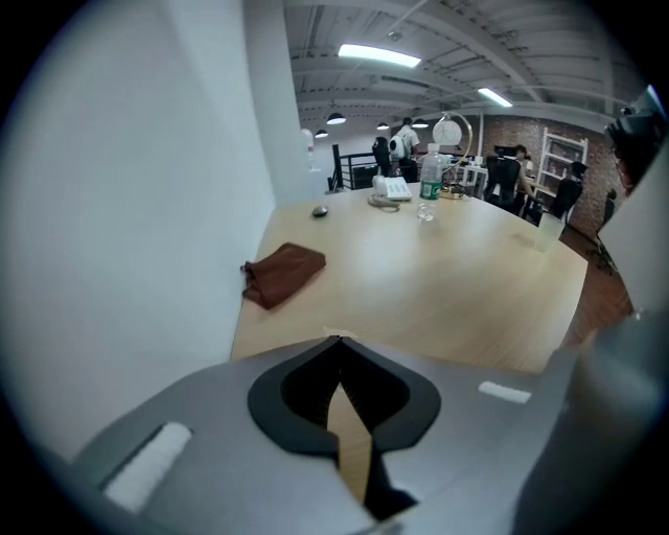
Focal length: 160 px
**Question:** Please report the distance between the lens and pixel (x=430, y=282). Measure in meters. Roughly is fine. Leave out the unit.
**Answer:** 0.26

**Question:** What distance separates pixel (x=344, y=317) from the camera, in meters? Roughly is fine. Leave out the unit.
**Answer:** 0.23

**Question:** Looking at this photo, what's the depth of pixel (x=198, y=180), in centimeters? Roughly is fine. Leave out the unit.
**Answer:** 21

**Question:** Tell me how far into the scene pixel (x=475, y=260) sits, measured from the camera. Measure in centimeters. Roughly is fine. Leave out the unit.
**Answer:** 28

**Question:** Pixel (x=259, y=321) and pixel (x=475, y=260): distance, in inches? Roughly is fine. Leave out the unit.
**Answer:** 18

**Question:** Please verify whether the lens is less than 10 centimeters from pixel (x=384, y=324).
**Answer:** no

